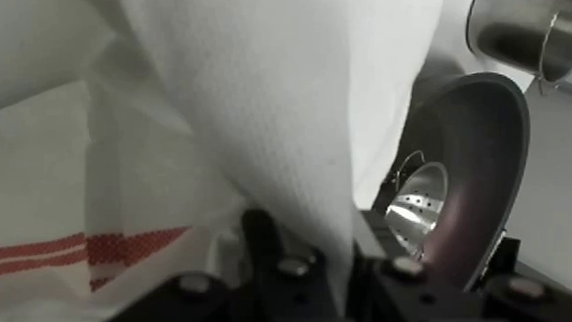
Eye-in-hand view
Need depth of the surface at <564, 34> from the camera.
Approximately 0.562 meters.
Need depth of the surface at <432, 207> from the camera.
Approximately 0.607 meters.
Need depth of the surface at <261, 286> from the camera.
Approximately 0.126 meters.
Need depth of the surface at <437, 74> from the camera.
Approximately 0.595 meters.
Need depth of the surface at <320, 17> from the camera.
Approximately 0.157 meters.
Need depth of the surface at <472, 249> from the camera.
Approximately 0.668 meters.
